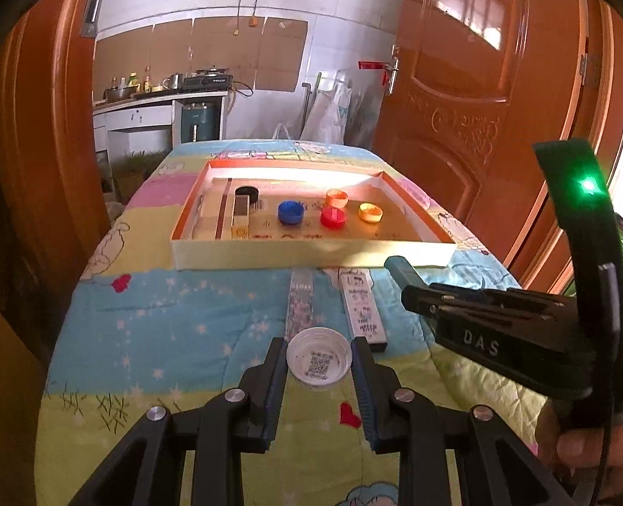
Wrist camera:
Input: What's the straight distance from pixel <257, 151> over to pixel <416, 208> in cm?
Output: approximately 37.8cm
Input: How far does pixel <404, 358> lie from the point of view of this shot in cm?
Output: approximately 18.1cm
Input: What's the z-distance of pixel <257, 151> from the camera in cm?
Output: approximately 56.0cm
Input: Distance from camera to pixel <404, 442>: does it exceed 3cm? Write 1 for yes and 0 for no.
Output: 1
